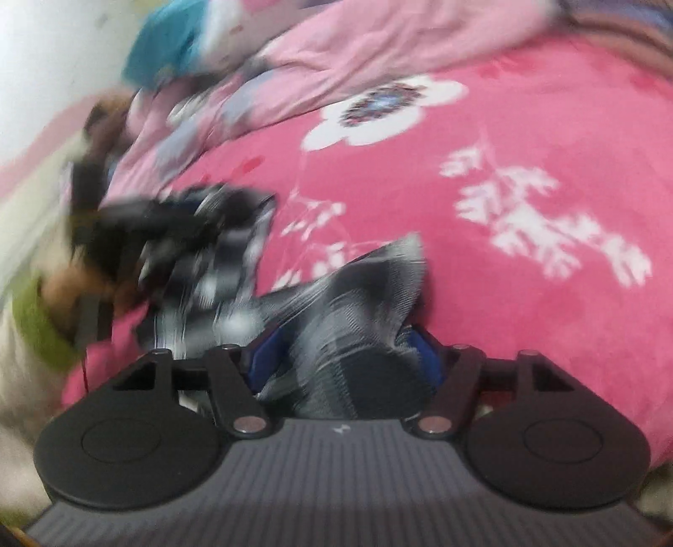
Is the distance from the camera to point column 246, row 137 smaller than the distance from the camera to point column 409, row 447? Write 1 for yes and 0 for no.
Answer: 0
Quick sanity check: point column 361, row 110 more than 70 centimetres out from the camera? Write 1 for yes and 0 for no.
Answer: 0
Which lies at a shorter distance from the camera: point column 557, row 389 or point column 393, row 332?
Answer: Point column 557, row 389
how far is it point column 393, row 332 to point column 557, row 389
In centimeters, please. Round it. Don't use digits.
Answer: Seven centimetres
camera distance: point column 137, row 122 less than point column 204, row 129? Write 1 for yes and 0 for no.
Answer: 0
